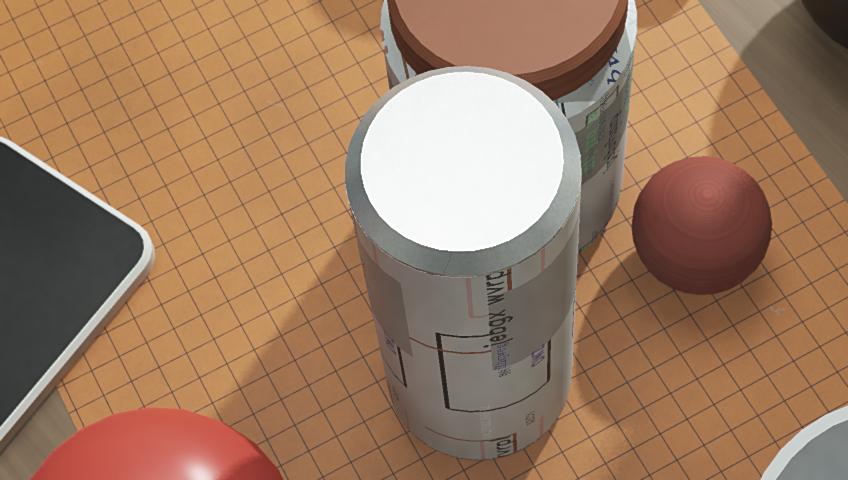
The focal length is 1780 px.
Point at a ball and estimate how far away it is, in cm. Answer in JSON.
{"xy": [701, 225], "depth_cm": 49.0}
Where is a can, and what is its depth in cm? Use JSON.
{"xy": [469, 255], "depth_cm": 38.5}
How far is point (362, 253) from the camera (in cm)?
41.2
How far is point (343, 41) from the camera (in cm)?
56.7
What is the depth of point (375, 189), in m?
0.392
